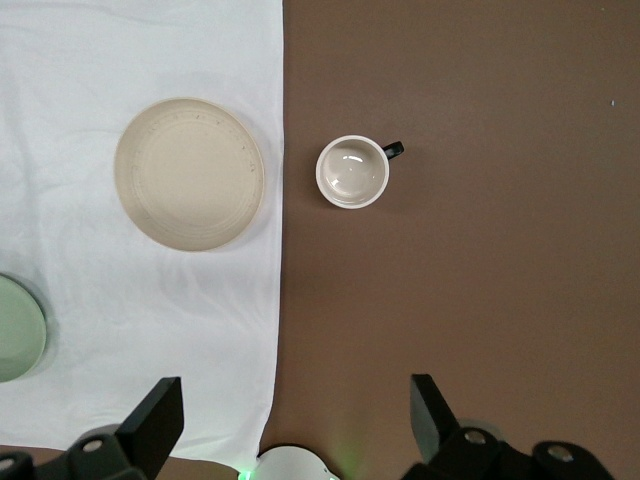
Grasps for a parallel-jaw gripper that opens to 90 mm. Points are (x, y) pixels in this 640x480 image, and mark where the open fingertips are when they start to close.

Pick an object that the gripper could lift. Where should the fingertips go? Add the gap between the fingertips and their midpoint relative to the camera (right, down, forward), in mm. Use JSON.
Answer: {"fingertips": [[355, 162], [360, 123]], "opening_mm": 55, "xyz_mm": [51, -141, 552]}

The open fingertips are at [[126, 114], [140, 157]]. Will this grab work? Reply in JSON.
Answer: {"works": false, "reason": "slips"}

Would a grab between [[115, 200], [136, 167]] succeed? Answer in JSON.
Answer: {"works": false, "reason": "slips"}

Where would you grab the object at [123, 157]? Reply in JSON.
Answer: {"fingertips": [[105, 185], [145, 183]]}

